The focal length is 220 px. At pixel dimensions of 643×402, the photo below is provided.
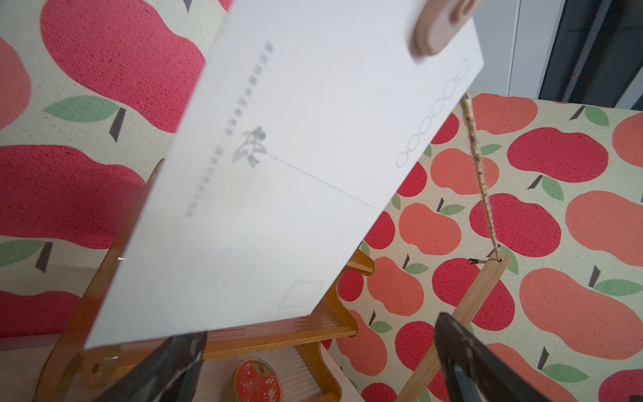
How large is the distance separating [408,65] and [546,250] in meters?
0.72

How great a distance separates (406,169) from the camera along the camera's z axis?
0.377ft

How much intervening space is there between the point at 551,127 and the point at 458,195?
0.924 ft

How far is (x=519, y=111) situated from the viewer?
2.207 feet

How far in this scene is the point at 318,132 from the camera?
74 mm

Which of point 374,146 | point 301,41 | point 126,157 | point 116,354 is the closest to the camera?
point 301,41

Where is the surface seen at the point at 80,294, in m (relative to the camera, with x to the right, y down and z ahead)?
(-0.373, 0.143, 0.353)

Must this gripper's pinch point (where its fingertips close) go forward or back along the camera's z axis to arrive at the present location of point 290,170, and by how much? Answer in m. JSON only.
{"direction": "back", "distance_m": 0.020}

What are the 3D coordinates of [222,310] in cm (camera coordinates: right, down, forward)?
(-3.7, 4.2, 8.8)

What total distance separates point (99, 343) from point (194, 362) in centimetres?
3.4

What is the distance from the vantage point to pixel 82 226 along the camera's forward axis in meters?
0.33

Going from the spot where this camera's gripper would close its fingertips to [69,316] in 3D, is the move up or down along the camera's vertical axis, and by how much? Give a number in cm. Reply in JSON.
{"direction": "down", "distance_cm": 12.6}

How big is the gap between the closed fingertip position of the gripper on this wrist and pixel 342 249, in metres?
0.04

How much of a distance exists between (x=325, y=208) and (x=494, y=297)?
69.6 cm

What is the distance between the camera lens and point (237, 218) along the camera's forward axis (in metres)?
0.07

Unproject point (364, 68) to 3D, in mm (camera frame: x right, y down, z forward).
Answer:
(15, -38, 71)

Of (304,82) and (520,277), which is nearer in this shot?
(304,82)

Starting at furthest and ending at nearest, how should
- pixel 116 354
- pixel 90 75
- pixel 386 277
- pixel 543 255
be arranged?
pixel 386 277 → pixel 543 255 → pixel 90 75 → pixel 116 354

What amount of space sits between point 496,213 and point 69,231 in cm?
90.7

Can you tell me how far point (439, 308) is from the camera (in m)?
0.63

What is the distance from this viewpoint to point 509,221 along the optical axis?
0.61 m

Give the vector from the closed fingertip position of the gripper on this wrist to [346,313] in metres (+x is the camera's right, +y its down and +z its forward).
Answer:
(0.073, 0.222, 0.467)

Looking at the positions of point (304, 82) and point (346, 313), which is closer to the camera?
point (304, 82)

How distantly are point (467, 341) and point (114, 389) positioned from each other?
0.351 feet

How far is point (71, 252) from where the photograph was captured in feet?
1.07

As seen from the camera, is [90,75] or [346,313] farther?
[346,313]

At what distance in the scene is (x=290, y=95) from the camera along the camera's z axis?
6.2cm
